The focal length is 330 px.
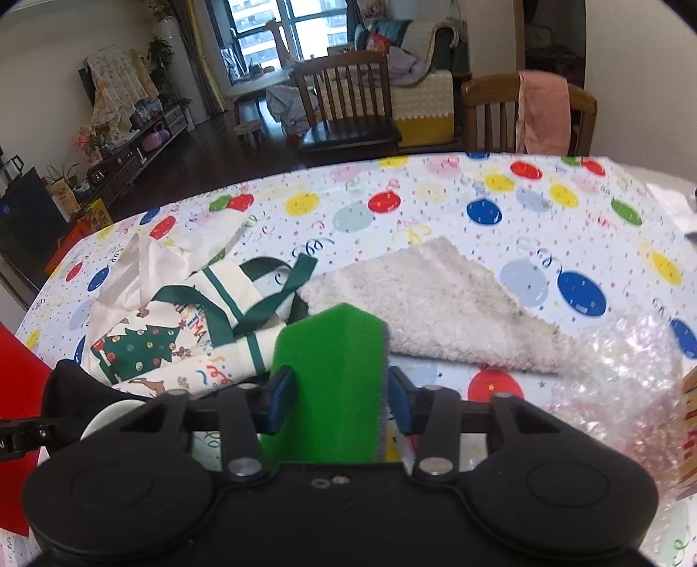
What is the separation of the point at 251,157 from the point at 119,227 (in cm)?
219.8

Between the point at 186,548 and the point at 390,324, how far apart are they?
0.187 meters

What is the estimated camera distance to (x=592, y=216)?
0.895 feet

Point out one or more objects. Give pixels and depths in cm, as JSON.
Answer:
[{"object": "balloon-print tablecloth", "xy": [479, 209], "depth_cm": 30.6}, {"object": "fluffy white towel", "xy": [436, 305], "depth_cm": 21.7}, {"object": "green sponge", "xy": [330, 383], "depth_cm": 13.6}]

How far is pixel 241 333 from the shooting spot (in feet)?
0.706

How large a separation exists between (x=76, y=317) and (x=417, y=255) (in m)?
0.420

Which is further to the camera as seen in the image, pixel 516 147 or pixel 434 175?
pixel 516 147

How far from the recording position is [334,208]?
0.347 meters

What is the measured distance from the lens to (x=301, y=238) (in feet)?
1.056

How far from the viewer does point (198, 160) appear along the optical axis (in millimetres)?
2652

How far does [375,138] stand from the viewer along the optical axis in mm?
1204

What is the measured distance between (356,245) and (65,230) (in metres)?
2.426

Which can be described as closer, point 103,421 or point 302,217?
point 103,421

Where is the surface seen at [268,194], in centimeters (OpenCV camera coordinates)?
(-9.5, -13.3, 39.6)

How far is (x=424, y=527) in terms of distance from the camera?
1.75 inches

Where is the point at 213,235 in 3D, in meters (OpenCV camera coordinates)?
(-0.142, -0.070, 0.336)

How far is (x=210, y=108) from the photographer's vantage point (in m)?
3.723

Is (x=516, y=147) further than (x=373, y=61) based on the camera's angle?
No
